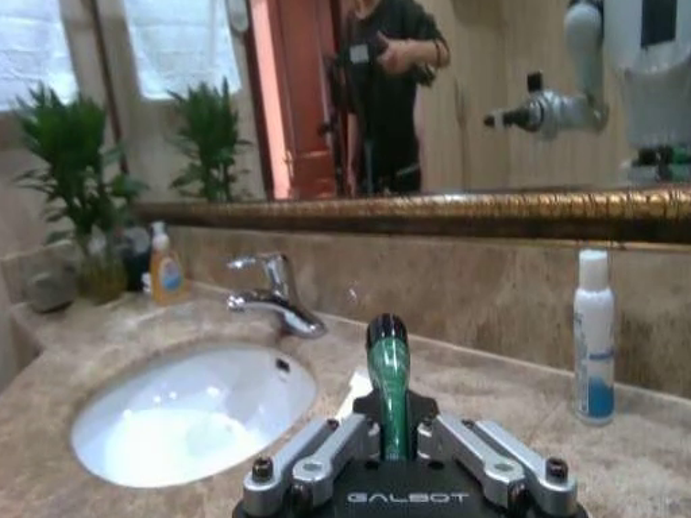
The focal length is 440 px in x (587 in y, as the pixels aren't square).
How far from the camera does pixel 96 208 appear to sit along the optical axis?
4.259ft

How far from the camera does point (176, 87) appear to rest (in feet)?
5.501

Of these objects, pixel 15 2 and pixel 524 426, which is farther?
pixel 15 2

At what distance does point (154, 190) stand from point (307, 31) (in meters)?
1.273

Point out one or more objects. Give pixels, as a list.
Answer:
- slim green stick [389, 372]

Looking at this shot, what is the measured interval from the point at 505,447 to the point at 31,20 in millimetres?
1831

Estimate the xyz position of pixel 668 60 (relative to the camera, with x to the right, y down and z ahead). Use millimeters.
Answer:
(781, -361, 1016)

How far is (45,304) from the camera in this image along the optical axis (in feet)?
4.301

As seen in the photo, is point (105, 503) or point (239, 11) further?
point (239, 11)

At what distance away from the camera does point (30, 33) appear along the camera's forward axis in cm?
149.0

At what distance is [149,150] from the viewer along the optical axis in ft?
5.430

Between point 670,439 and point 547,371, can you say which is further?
point 547,371

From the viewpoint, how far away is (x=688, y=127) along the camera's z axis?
41.96 inches

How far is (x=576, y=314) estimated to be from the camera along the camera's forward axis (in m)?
0.452

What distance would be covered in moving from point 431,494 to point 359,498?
0.021 metres

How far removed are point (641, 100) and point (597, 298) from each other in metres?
0.895

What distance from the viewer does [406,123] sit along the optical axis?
1854mm

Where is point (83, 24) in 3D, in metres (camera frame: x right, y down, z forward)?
(-0.884, -0.593, 1.536)
